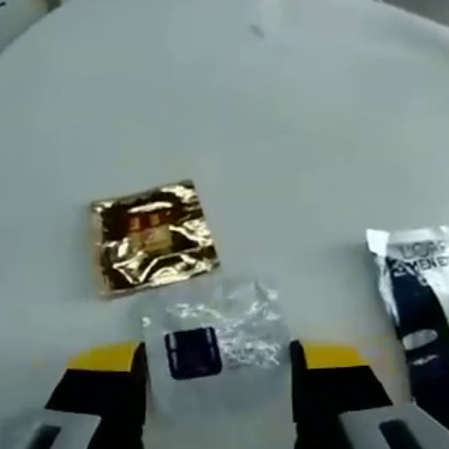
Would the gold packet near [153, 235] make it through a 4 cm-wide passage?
no

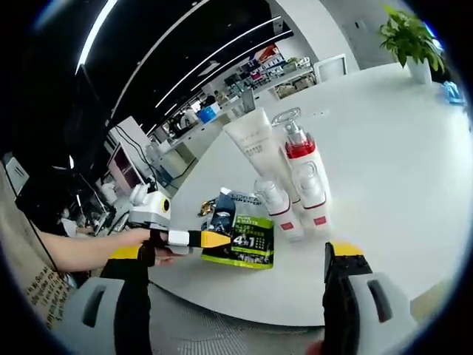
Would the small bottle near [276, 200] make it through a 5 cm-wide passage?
yes

